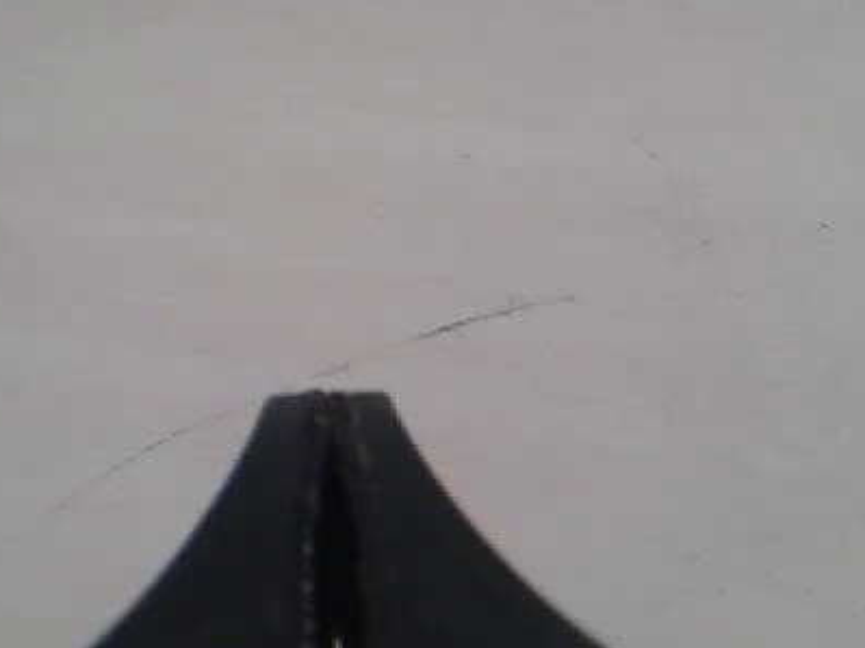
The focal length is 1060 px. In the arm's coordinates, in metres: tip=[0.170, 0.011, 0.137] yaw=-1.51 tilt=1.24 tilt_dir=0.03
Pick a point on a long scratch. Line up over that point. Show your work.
Long scratch: pixel (488, 317)
Spot straight below the gripper: below the picture
Error right in the picture ~ 0.076 m
Error up in the picture ~ 0.197 m
Picture right, in the arm's axes = (cos(yaw), sin(yaw)) = (cos(-1.51), sin(-1.51)) = (0.061, -0.998)
Picture up, in the arm's axes = (-sin(yaw), cos(yaw)) = (0.998, 0.061)
Move = error right * picture right + error up * picture up = 0.076 * (0.061, -0.998) + 0.197 * (0.998, 0.061) = (0.201, -0.064) m
Goal = tip + move = (0.170, 0.011) + (0.201, -0.064) = (0.371, -0.053) m
Length of the move = sqrt(0.201**2 + (-0.064)**2) = 0.211 m
Lined up already (within 0.02 m)? 0.211 >= 0.02, so no
